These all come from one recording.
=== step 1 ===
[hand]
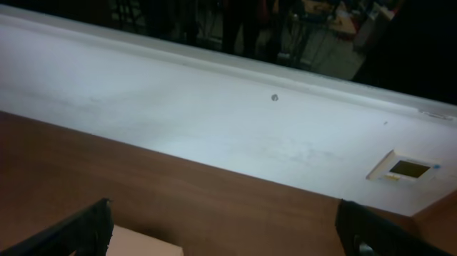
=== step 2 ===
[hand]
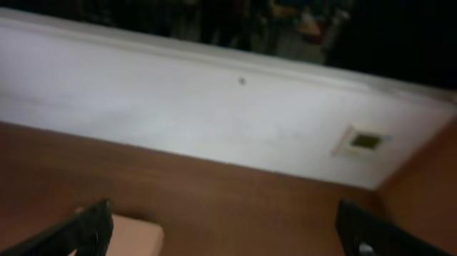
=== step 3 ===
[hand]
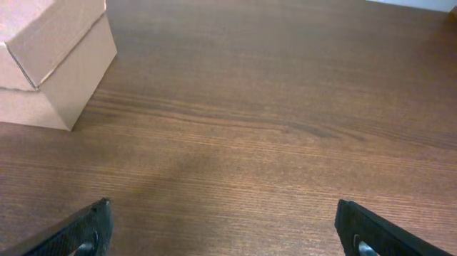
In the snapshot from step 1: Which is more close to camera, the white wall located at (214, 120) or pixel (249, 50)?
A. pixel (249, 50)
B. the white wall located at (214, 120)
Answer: A
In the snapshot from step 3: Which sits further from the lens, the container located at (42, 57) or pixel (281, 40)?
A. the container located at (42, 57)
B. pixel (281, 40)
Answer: B
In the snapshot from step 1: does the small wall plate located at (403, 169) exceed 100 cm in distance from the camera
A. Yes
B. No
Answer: B
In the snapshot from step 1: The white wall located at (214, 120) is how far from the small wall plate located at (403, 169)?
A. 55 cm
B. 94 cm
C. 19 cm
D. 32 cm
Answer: A
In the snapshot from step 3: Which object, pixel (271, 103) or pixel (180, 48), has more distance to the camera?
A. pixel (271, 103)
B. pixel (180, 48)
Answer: B
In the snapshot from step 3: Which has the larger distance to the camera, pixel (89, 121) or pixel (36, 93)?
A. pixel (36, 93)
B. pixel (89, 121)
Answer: B
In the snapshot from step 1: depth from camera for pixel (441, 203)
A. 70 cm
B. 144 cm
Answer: A
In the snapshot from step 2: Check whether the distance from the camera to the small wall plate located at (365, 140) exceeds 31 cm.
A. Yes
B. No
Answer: A
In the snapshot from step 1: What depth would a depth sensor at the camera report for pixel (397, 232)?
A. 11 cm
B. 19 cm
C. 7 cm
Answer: C
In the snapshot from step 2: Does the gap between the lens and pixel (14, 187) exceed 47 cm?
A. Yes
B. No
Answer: A
